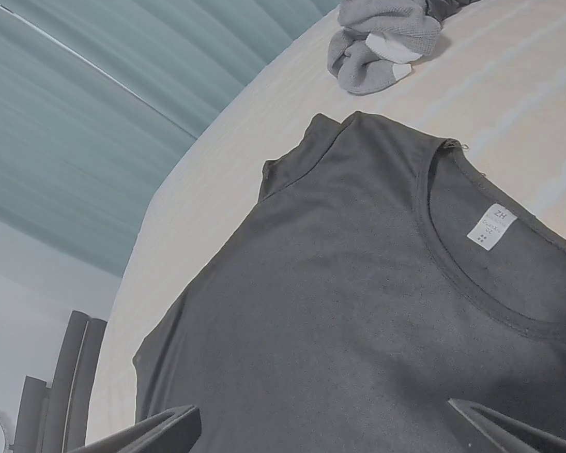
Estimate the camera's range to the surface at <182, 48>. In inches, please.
The surface at <182, 48> appears at a camera distance of 52.7 inches.
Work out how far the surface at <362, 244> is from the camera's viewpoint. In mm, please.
In camera coordinates, the surface at <362, 244> has a depth of 216 millimetres.
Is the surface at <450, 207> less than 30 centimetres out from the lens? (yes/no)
yes
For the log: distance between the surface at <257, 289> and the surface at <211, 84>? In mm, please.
A straight line from the surface at <257, 289> to the surface at <211, 84> would be 1533 millimetres long.
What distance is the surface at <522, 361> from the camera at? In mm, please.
The camera sees the surface at <522, 361> at a depth of 94 millimetres.
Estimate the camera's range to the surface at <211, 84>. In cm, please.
The distance between the lens and the surface at <211, 84> is 147.9 centimetres.
